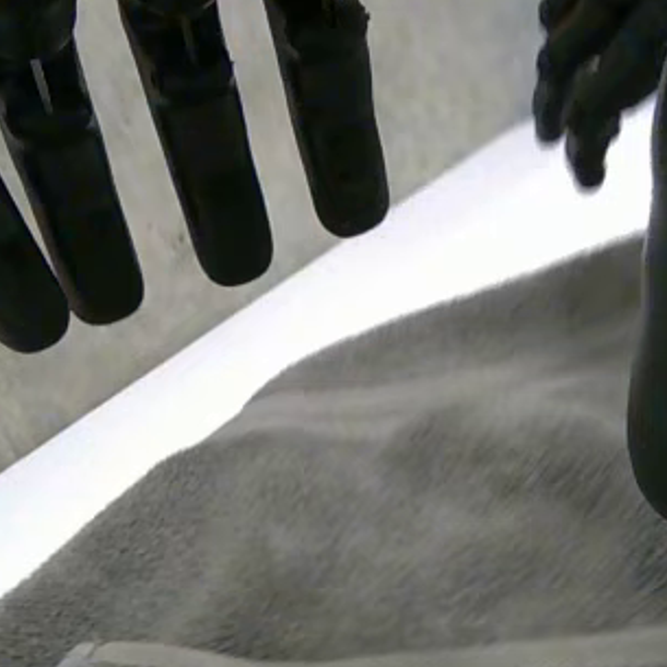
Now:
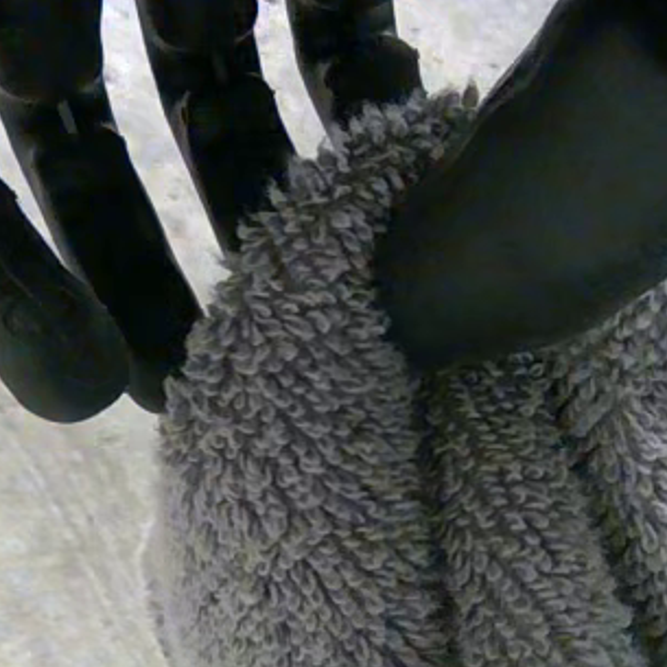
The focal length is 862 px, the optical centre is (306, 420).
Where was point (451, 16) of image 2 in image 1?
out of view
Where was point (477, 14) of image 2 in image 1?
out of view
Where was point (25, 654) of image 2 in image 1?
out of view
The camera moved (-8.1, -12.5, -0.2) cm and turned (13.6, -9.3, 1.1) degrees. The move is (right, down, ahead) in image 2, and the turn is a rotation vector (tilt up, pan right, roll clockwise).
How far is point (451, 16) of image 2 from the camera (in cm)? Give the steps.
Match in image 1: out of view, so can't triangulate
Estimated depth ≈ 86.1 cm
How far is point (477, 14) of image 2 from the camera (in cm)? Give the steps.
Match in image 1: out of view, so can't triangulate
Estimated depth ≈ 87.9 cm
